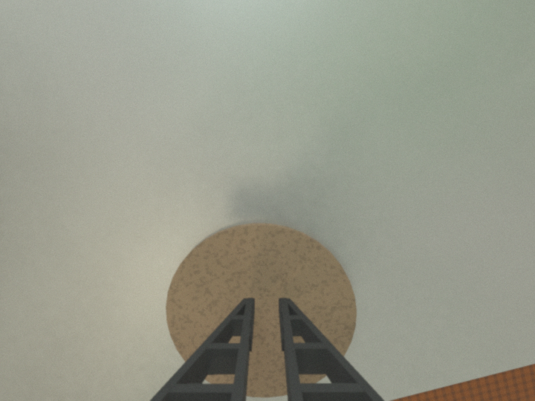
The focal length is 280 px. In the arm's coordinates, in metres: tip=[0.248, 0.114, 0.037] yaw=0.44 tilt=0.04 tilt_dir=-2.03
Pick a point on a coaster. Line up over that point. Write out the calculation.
Coaster: pixel (267, 278)
Spot straight below the gripper: (267, 296)
Offset right in the picture ≈ -0.001 m
Offset up in the picture ≈ 0.010 m
Picture right, in the arm's axes = (cos(yaw), sin(yaw)) = (cos(0.44), sin(0.44)) = (0.905, 0.426)
Picture up, in the arm's axes = (-sin(yaw), cos(yaw)) = (-0.426, 0.905)
Move = offset right × picture right + offset up × picture up = -0.001 × (0.905, 0.426) + 0.010 × (-0.426, 0.905) = (-0.005, 0.009) m
Goal = tip + move = (0.248, 0.114) + (-0.005, 0.009) = (0.243, 0.123) m
Length of the move = √((-0.005)² + 0.009²) = 0.010 m
Already lined up (within 0.02 m)? 0.010 < 0.02, so yes
